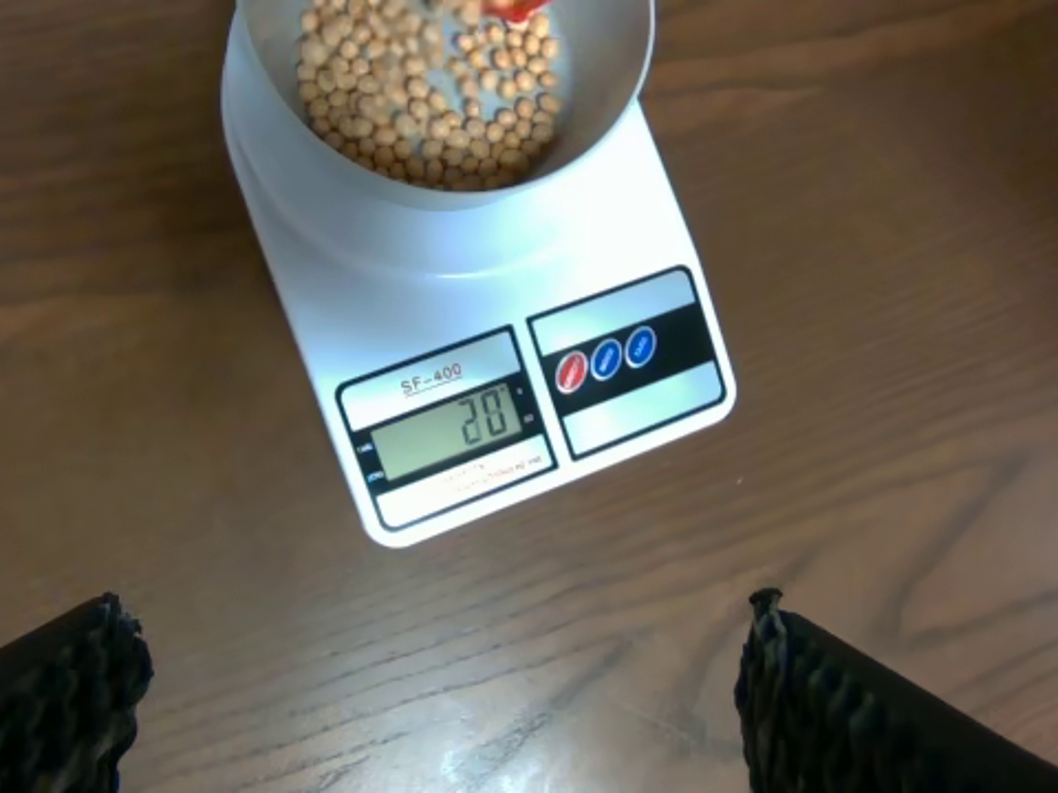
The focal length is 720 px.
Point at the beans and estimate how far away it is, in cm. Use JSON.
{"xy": [397, 100], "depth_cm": 22.6}
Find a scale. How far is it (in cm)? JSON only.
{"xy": [664, 408], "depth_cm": 27.1}
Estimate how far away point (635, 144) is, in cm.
27.2
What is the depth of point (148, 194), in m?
0.26
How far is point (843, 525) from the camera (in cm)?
29.6
